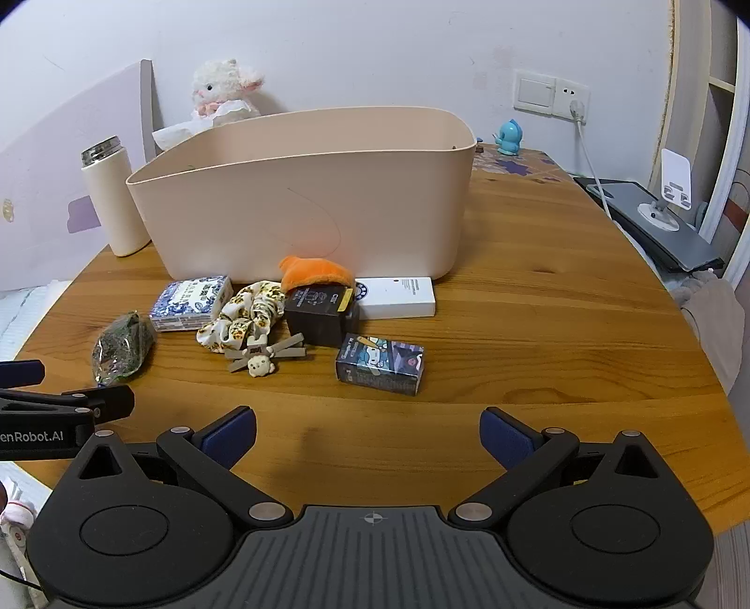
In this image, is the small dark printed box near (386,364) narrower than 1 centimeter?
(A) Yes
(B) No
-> B
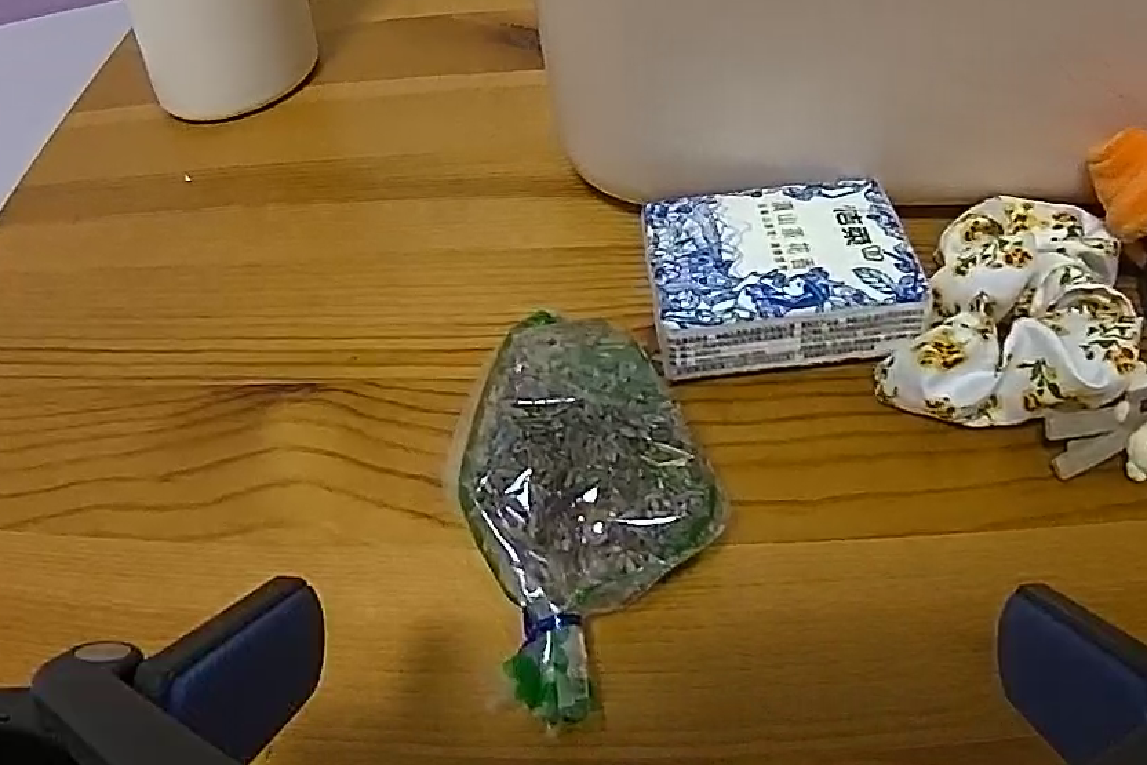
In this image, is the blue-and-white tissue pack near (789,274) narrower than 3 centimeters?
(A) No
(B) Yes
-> A
